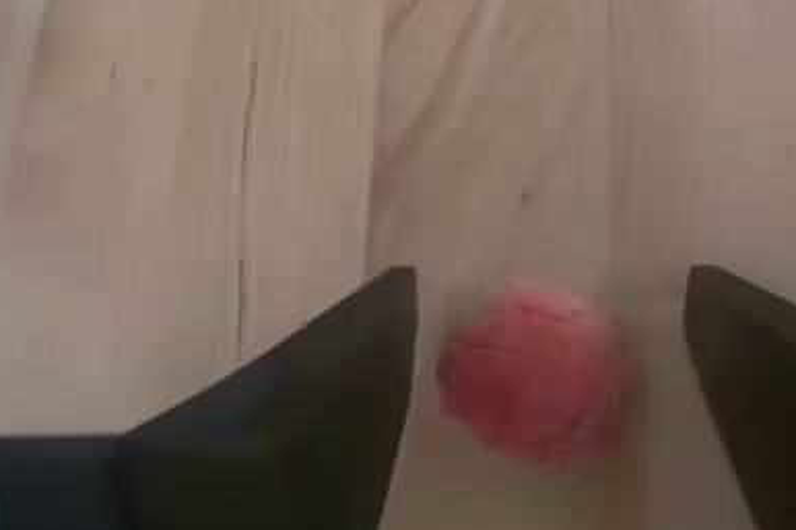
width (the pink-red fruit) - 2.8 cm
